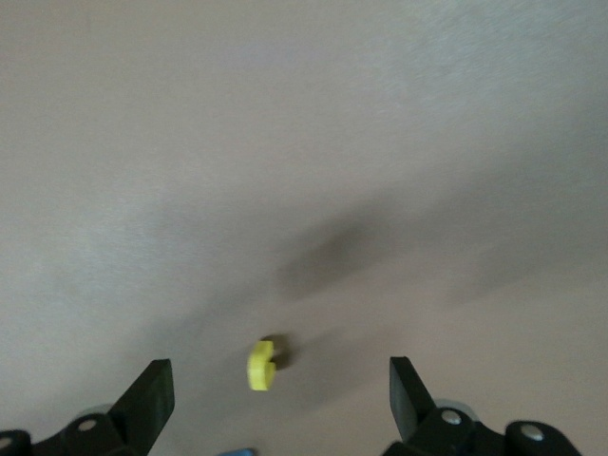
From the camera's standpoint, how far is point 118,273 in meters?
0.222

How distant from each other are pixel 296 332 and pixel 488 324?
109 mm

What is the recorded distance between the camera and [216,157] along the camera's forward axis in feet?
0.660

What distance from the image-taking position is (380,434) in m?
0.226

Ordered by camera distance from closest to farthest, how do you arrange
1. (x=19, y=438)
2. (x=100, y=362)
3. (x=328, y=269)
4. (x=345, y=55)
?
(x=19, y=438) → (x=345, y=55) → (x=328, y=269) → (x=100, y=362)

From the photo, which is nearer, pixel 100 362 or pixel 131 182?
pixel 131 182

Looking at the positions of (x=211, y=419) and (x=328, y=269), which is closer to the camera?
(x=328, y=269)

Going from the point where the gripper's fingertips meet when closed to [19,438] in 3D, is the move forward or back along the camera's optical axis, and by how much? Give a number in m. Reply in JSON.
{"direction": "back", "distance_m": 0.067}

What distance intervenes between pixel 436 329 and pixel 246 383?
4.73 inches

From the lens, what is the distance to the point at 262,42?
186 millimetres

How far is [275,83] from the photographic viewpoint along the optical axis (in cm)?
19.0

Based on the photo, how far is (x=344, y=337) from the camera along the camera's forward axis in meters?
0.215

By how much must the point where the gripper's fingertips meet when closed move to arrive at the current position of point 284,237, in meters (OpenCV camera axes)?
(-0.001, -0.056, 0.043)

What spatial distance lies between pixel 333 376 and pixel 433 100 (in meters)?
0.165

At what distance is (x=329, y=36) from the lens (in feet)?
0.599

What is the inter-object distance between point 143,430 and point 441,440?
94 mm

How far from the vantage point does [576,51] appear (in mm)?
172

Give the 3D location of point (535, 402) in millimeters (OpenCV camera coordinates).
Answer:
(133, 100, 211)

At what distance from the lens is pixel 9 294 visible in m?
0.234

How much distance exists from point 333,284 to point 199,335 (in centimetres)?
8.9

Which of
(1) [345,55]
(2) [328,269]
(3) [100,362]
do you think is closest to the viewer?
(1) [345,55]

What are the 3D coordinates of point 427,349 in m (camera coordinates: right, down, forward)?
(0.070, 0.069, 0.211)

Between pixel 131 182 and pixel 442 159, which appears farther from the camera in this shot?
pixel 131 182

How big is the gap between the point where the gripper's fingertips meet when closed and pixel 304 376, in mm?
68

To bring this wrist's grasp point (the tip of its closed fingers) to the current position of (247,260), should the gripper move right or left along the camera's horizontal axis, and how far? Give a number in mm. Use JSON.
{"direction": "left", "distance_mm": 23}

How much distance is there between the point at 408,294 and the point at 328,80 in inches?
4.85

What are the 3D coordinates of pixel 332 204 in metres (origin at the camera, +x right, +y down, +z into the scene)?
(0.014, -0.013, 0.200)
